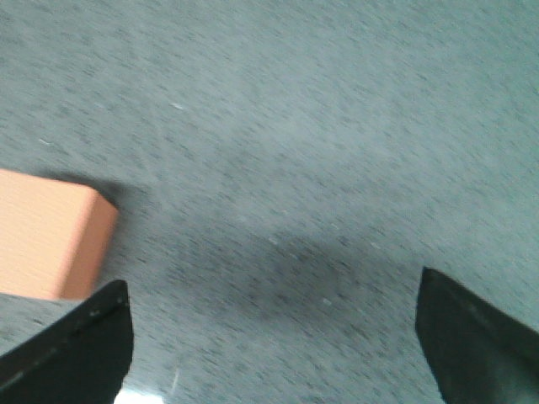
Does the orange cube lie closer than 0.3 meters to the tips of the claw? Yes.
